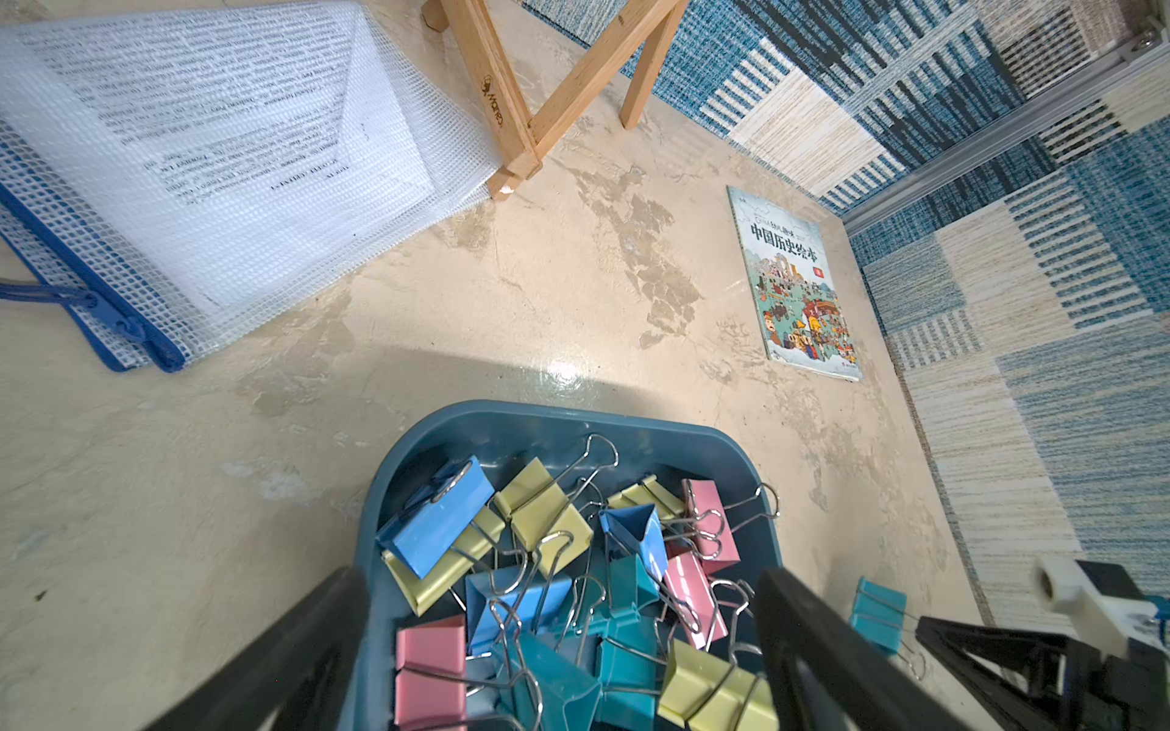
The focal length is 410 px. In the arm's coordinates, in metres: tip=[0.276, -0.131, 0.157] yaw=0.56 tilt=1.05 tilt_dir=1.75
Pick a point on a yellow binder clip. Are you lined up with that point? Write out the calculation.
Yellow binder clip: pixel (648, 491)
Spot straight below the gripper: (427, 582)
Offset right in the picture ≈ 0.145 m
Offset up in the picture ≈ 0.050 m
Picture right, in the arm's axes = (cos(yaw), sin(yaw)) = (cos(0.56), sin(0.56)) = (0.847, 0.531)
Picture up, in the arm's axes = (-sin(yaw), cos(yaw)) = (-0.531, 0.847)
Move = offset right · picture right + offset up · picture up = 0.145 · (0.847, 0.531) + 0.050 · (-0.531, 0.847) = (0.096, 0.119) m
Goal = tip + move = (0.276, -0.131) + (0.096, 0.119) = (0.372, -0.012) m
Distance to move = √(0.096² + 0.119²) = 0.153 m
Lined up (within 0.02 m)? 0.153 ≥ 0.02, so no
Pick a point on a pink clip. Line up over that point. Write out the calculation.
Pink clip: pixel (684, 577)
Spot straight below the gripper: (427, 582)
Offset right in the picture ≈ 0.151 m
Offset up in the picture ≈ 0.001 m
Picture right, in the arm's axes = (cos(yaw), sin(yaw)) = (cos(0.56), sin(0.56)) = (0.847, 0.531)
Picture up, in the arm's axes = (-sin(yaw), cos(yaw)) = (-0.531, 0.847)
Move = offset right · picture right + offset up · picture up = 0.151 · (0.847, 0.531) + 0.001 · (-0.531, 0.847) = (0.127, 0.081) m
Goal = tip + move = (0.276, -0.131) + (0.127, 0.081) = (0.403, -0.050) m
Distance to move = √(0.127² + 0.081²) = 0.151 m
Lined up before moving (within 0.02 m)? 0.151 ≥ 0.02, so no
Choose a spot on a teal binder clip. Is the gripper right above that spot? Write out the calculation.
Teal binder clip: pixel (570, 689)
Spot straight below the gripper: (427, 582)
Offset right in the picture ≈ 0.059 m
Offset up in the picture ≈ -0.038 m
Picture right, in the arm's axes = (cos(yaw), sin(yaw)) = (cos(0.56), sin(0.56)) = (0.847, 0.531)
Picture up, in the arm's axes = (-sin(yaw), cos(yaw)) = (-0.531, 0.847)
Move = offset right · picture right + offset up · picture up = 0.059 · (0.847, 0.531) + (-0.038) · (-0.531, 0.847) = (0.070, -0.001) m
Goal = tip + move = (0.276, -0.131) + (0.070, -0.001) = (0.346, -0.132) m
Distance to move = √(0.070² + (-0.001)²) = 0.070 m
Lined up (within 0.02 m)? 0.070 ≥ 0.02, so no
